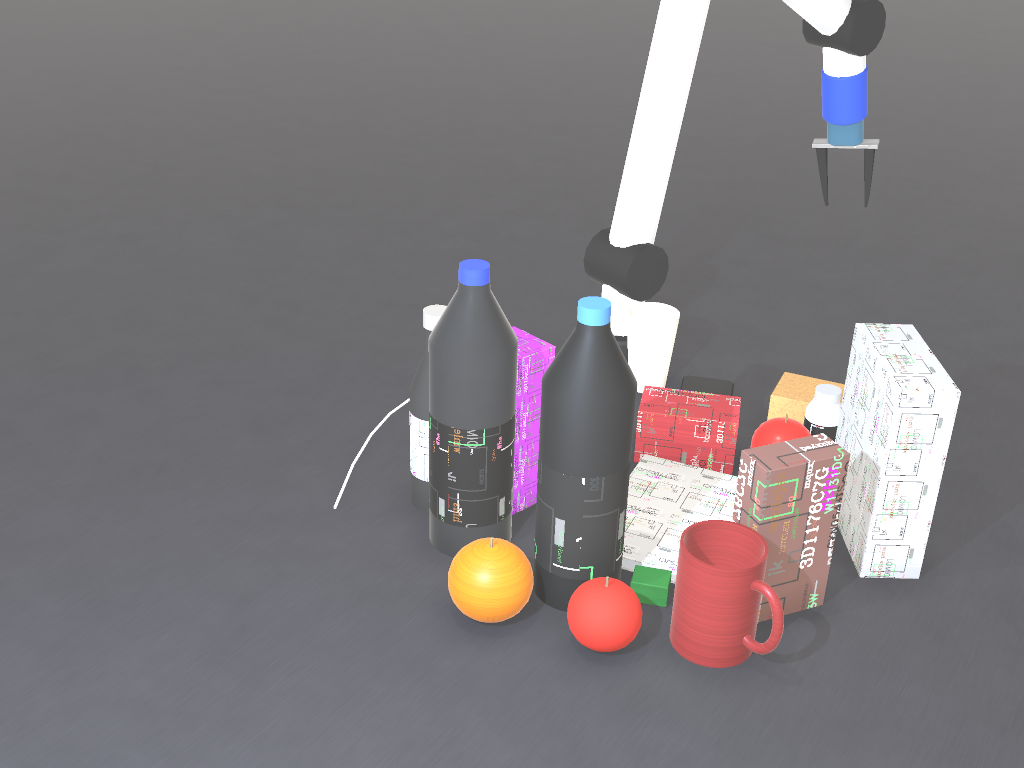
### How far off is the cup at 651,341 from whoever took this picture?
a) 10.91 m
b) 2.95 m
c) 1.54 m
d) 5.68 m
c

### Does the camera see point 847,13 at a greater distance than the box at 688,427?
a) No
b) Yes
b

### Along the viewing direction, how far away is point 636,615?
a) 1.09 m
b) 0.52 m
c) 2.29 m
d) 0.25 m
a

### does point 481,457 sit closer to the lens than point 669,288 does
a) Yes
b) No
a

### distance camera point 603,520
a) 0.53 m
b) 1.12 m
c) 0.77 m
b

### distance camera point 741,310
a) 3.91 m
b) 1.84 m
c) 0.41 m
d) 0.87 m
b

